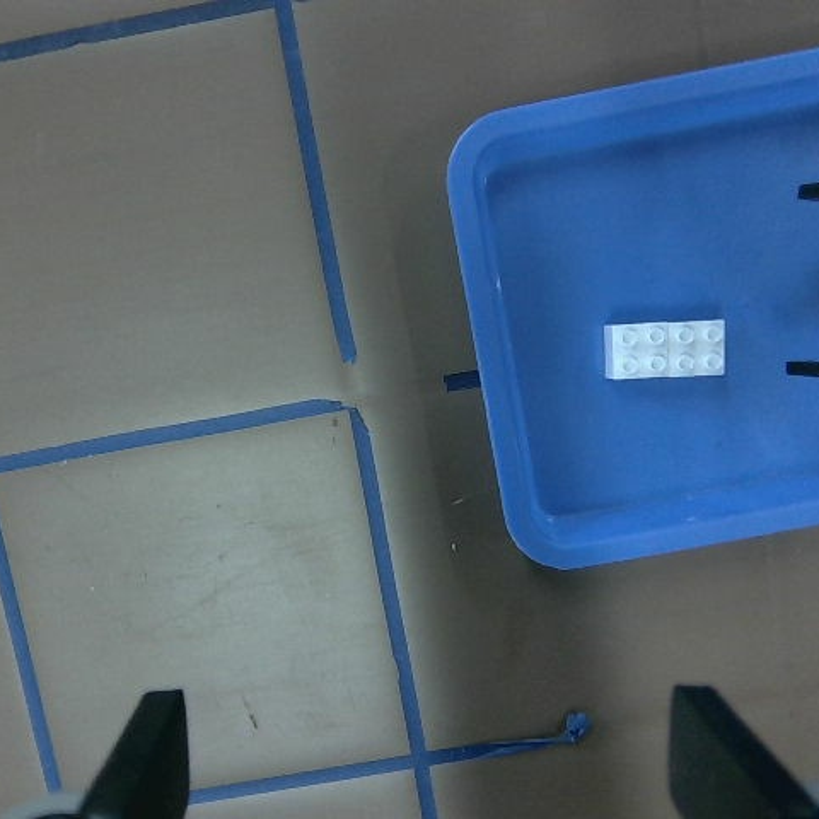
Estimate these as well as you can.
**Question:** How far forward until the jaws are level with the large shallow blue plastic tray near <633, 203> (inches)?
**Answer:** Roughly 12.9 inches ahead of the tips.

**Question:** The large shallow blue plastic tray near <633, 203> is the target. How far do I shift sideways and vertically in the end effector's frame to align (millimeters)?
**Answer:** The alignment correction needed for the large shallow blue plastic tray near <633, 203> in the gripper frame is 140 millimeters right and 145 millimeters up.

